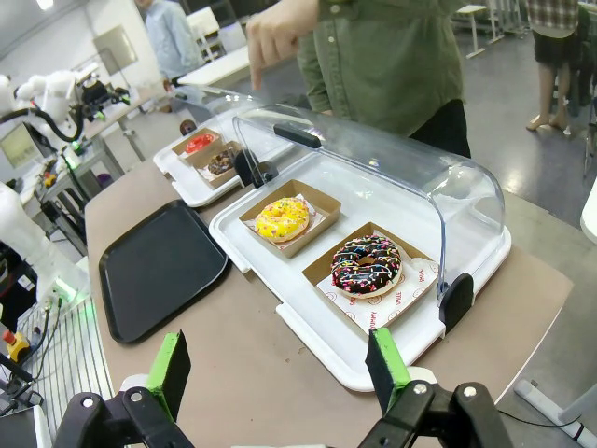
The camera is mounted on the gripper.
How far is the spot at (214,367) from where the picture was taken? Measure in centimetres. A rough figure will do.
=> It's roughly 43 cm from the lens.
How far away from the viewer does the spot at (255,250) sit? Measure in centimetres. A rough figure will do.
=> The camera is 57 cm from the spot at (255,250).
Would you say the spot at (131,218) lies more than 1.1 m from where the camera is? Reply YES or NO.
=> NO
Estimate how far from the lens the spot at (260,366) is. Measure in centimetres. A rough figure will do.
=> 41 cm from the camera.
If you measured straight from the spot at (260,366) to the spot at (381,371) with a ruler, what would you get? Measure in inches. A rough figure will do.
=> Approximately 13 in.
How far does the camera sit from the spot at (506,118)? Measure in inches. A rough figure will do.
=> About 82 in.
